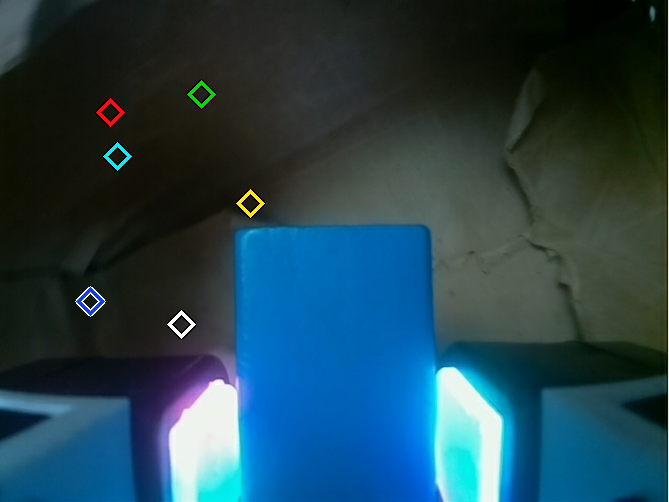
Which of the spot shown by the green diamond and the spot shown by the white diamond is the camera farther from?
the spot shown by the white diamond
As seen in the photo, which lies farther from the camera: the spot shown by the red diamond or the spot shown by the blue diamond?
the spot shown by the blue diamond
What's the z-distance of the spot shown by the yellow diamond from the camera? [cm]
16.3 centimetres
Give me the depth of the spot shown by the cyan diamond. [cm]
11.5 centimetres
